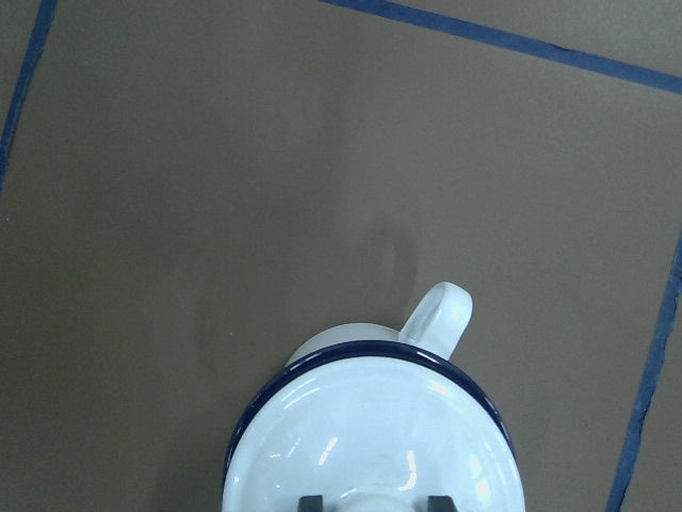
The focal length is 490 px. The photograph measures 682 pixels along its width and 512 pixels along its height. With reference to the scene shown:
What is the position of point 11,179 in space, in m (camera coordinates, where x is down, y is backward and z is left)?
(-0.047, -0.295, 0.198)

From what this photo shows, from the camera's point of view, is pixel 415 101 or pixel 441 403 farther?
pixel 415 101

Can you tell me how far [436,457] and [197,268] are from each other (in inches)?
7.12

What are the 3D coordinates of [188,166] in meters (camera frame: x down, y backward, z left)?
(-0.054, -0.292, 0.090)

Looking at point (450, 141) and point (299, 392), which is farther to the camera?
point (450, 141)

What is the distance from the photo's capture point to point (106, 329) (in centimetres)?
29.2

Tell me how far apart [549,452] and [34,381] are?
304mm

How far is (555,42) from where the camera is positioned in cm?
28.8

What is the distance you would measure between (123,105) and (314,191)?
0.413 feet

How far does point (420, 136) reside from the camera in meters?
0.289

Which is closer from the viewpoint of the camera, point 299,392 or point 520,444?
point 299,392

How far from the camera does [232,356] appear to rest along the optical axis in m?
0.290

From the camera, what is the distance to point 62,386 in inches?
11.49

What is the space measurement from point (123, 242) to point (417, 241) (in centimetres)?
17.3

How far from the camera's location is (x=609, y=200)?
0.285 m

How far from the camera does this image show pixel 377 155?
0.290m

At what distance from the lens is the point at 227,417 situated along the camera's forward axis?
28.9 cm

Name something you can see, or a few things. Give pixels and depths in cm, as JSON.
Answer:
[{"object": "glossy white lid", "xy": [373, 428], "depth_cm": 16.8}]
